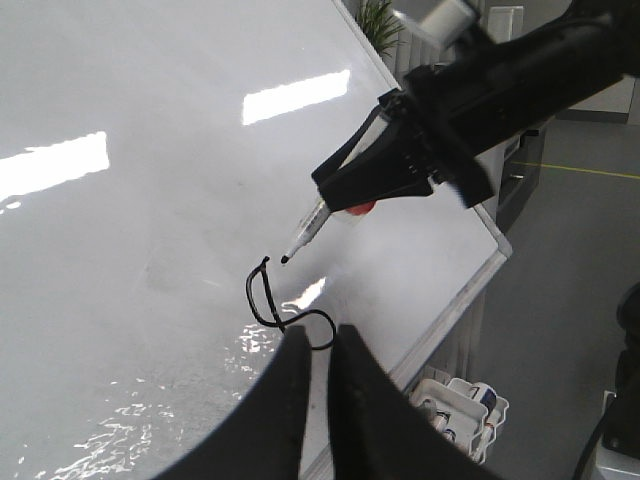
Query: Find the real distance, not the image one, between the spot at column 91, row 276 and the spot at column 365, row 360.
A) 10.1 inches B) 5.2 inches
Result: A
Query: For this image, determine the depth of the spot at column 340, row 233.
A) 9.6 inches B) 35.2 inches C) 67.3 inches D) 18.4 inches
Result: D
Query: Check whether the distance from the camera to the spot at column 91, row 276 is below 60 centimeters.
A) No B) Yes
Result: B
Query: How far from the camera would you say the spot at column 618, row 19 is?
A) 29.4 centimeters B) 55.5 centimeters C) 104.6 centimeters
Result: A
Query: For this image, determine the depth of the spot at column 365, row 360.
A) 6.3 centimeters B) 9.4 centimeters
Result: B
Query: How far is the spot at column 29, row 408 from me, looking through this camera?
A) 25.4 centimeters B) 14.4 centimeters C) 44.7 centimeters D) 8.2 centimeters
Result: A
